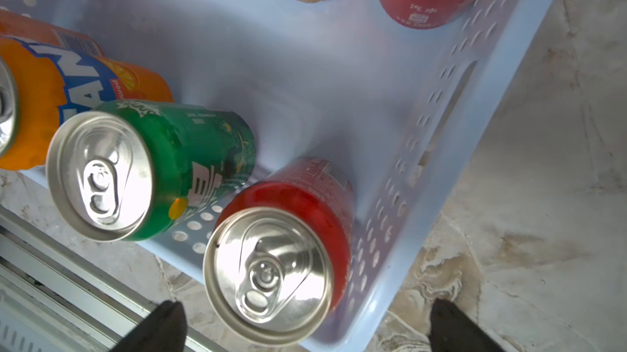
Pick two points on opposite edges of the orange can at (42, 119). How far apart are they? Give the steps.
Real span ≈ 6.0 cm
Endpoints: (35, 165), (56, 45)
Apparent span = √((56 − 35)² + (165 − 45)²) = 122 px
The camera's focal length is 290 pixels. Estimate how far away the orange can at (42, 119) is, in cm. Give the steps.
Distance from the camera = focal length × real span / apparent span = 290 × 6.0 / 122 = 14.3 cm
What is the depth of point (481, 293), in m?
0.214
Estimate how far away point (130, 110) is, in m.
0.130
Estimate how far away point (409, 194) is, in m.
0.149
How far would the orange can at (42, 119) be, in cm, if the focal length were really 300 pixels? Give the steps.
Distance from the camera = focal length × real span / apparent span = 300 × 6.0 / 122 = 14.8 cm
